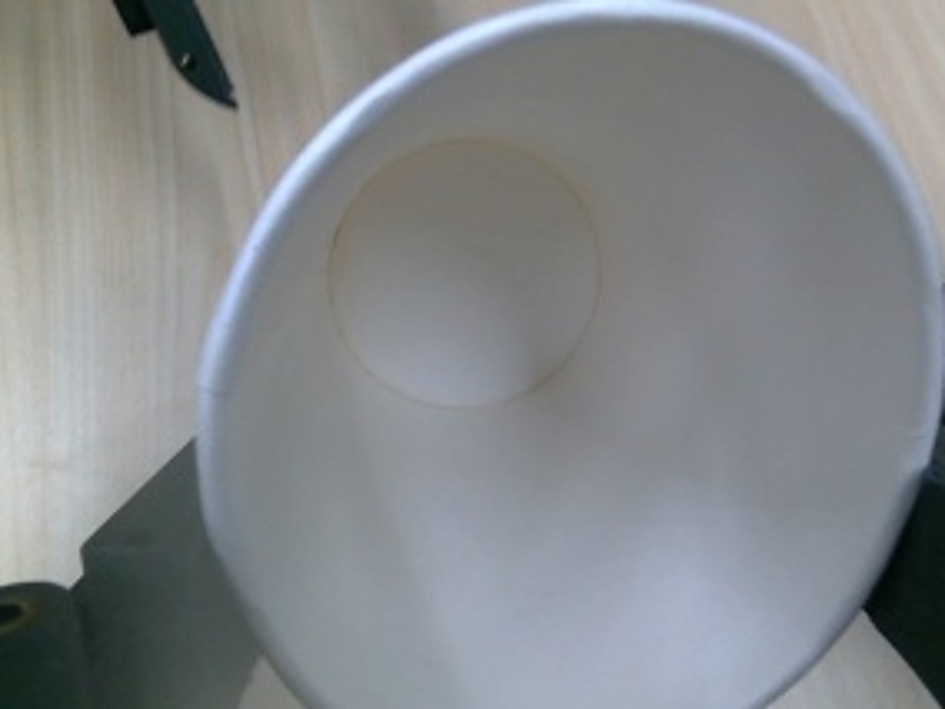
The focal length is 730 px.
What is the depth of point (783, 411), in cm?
9.5
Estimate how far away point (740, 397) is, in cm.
10.3
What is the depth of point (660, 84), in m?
0.078
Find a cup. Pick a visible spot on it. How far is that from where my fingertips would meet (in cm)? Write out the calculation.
Where the fingertips would meet: at (551, 440), depth ≈ 11.2 cm
Cup: at (573, 401), depth ≈ 15.1 cm
Forward = object depth - fingertip depth = 15.1 - 11.2 = 3.9 cm
Right of the fingertips ≈ 0.8 cm
Down from the fingertips ≈ -0.6 cm
Straight-line distance = √(forward² + right² + down²) = √(3.9² + 0.8² + (-0.6)²) = 4.0 cm
